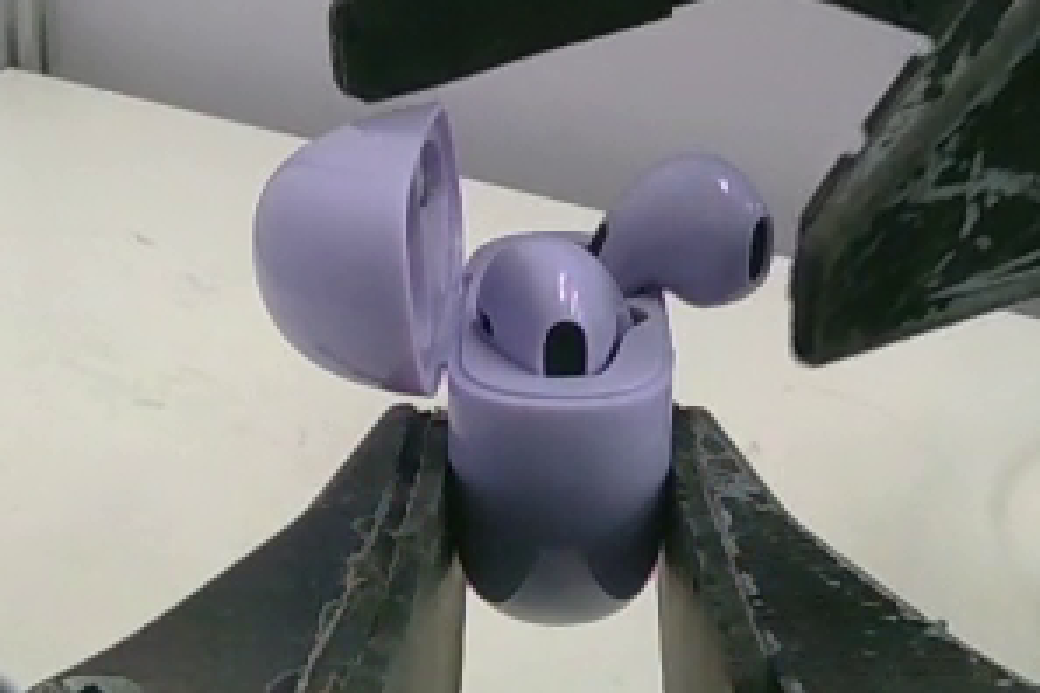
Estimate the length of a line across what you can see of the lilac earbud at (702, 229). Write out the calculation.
Real size ≈ 1.5 cm
Opposite edges: (622, 290), (754, 191)
Size in the image = √((754 - 622)² + (290 - 191)²) = 165 px
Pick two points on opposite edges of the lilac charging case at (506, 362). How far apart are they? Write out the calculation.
Real size ≈ 4.8 cm
Opposite edges: (334, 135), (653, 557)
Size in the image = √((653 - 334)² + (557 - 135)²) = 529 px
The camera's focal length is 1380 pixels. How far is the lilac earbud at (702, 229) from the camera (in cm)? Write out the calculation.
Distance = focal length · real size / size in the image = 1380 · 1.5 / 165 = 12.5 cm
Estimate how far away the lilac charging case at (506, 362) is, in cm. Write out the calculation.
Distance = focal length · real size / size in the image = 1380 · 4.8 / 529 = 12.5 cm
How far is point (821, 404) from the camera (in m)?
0.651
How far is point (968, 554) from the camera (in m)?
0.564
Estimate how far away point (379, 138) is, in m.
0.127
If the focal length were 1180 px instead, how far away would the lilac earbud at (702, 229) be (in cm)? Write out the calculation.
Distance = focal length · real size / size in the image = 1180 · 1.5 / 165 = 10.7 cm
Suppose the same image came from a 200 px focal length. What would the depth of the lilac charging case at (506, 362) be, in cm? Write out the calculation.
Distance = focal length · real size / size in the image = 200 · 4.8 / 529 = 1.8 cm
